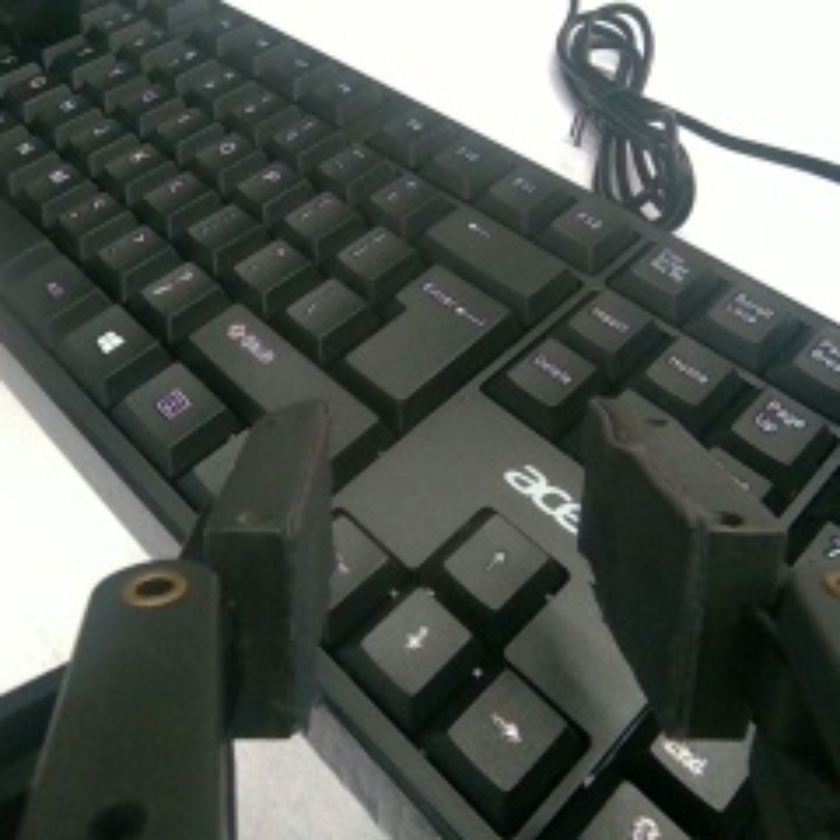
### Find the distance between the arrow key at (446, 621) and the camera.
12.2 centimeters

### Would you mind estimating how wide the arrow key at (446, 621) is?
1.7 centimeters

